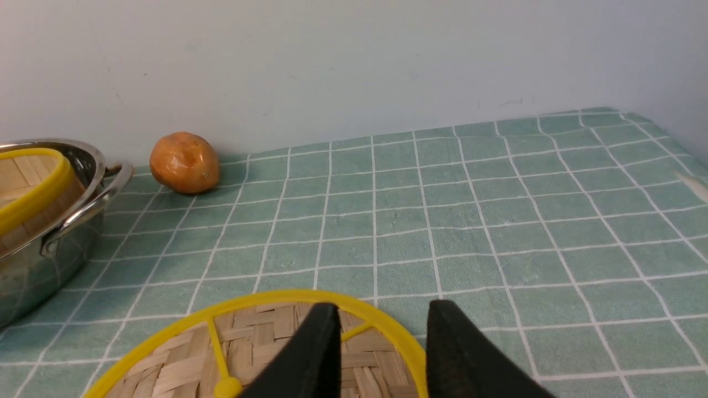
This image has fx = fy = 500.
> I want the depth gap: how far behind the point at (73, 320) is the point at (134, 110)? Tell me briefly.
Looks like 16.2 cm.
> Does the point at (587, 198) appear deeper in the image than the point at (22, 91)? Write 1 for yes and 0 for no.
0
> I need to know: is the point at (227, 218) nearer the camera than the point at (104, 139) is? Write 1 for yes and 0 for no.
1
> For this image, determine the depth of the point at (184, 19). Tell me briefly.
Somewhere near 47.0 cm.
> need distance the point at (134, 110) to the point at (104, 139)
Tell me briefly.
roughly 5.2 cm
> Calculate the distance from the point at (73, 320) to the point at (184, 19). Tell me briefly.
That's roughly 28.2 cm.
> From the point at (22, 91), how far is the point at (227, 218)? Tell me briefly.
Estimated: 26.3 cm.
